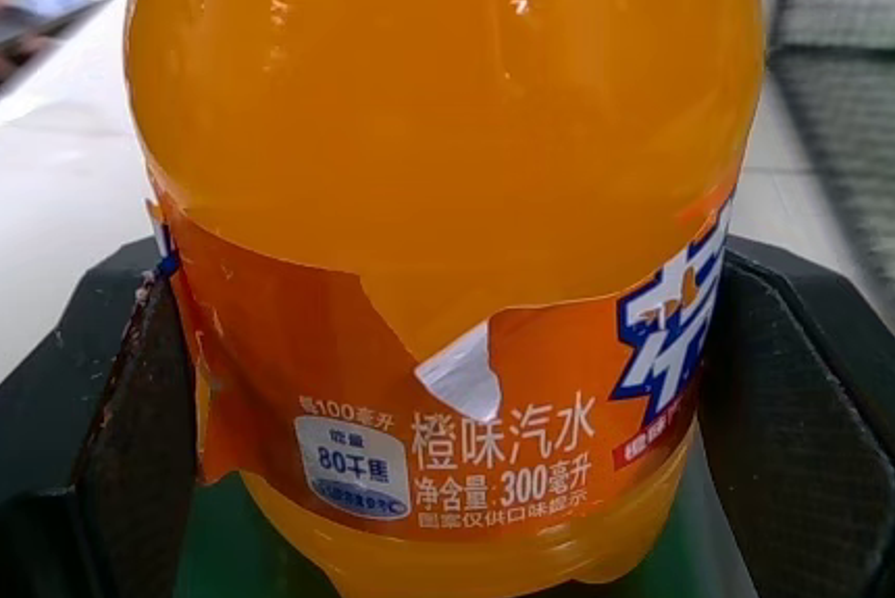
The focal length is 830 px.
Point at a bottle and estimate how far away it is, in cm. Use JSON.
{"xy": [446, 36], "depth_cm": 6.0}
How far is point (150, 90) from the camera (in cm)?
6.9
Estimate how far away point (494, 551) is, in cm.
8.0
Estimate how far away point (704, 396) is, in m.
0.086
